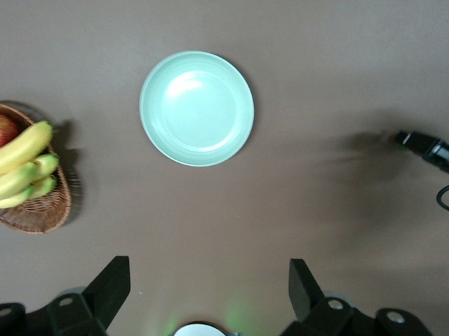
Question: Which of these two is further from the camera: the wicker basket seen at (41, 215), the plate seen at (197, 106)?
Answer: the wicker basket

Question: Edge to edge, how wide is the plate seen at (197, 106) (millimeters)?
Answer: 200 mm

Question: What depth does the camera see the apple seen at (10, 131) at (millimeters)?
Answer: 488 mm

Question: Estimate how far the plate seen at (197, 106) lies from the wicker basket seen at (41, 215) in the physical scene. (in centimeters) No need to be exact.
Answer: 43 cm

